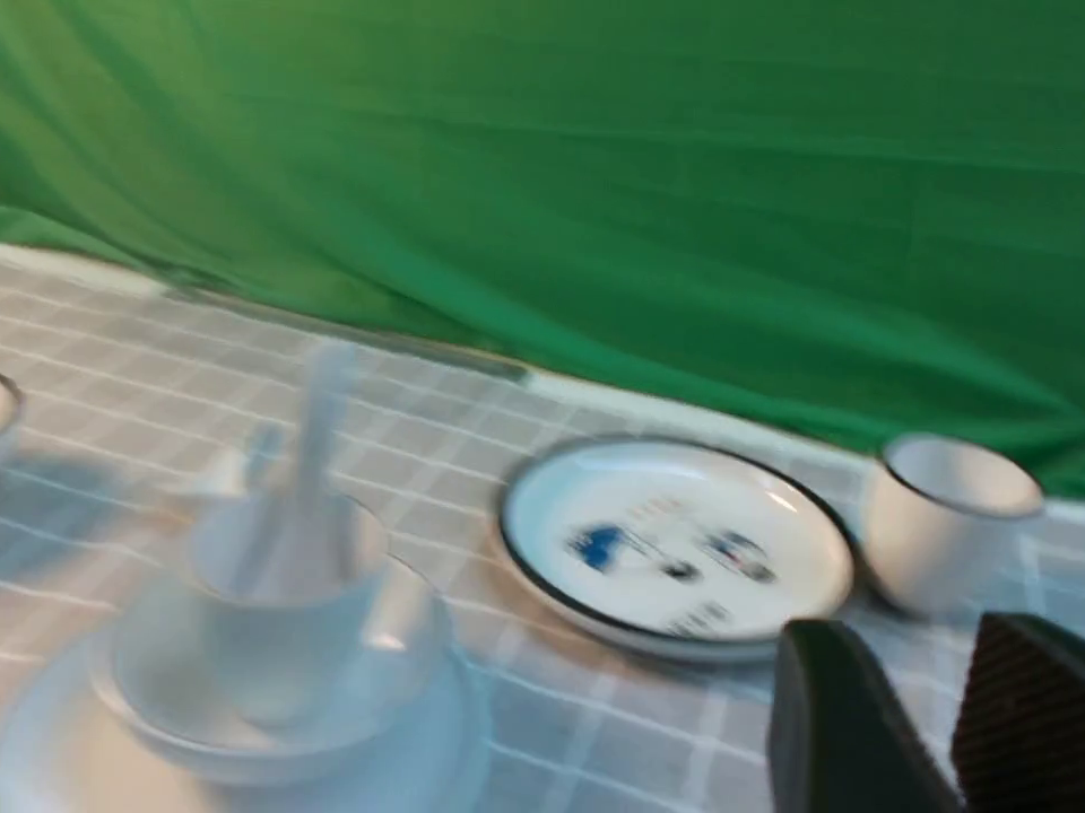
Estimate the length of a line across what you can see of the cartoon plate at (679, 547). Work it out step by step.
Actual span ≈ 17.9 cm
Edges: (499, 505), (850, 593)
Apparent span = sqrt((850 - 499)^2 + (593 - 505)^2) = 362 px
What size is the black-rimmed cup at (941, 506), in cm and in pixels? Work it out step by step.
Actual span ≈ 9.1 cm
Edges: (872, 585), (991, 451)
Apparent span = sqrt((991 - 872)^2 + (585 - 451)^2) = 179 px
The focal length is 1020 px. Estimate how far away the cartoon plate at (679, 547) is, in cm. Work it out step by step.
Distance = focal length * actual span / apparent span = 1020 * 17.9 / 362 = 50.4 cm
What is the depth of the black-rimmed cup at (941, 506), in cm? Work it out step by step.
Distance = focal length * actual span / apparent span = 1020 * 9.1 / 179 = 51.9 cm
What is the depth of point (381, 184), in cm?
72.8
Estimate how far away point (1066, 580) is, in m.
0.563
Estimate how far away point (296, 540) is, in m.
0.395
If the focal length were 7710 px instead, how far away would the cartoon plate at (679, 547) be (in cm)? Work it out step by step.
Distance = focal length * actual span / apparent span = 7710 * 17.9 / 362 = 381.2 cm
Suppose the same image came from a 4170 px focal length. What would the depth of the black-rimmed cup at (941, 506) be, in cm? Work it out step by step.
Distance = focal length * actual span / apparent span = 4170 * 9.1 / 179 = 212.0 cm
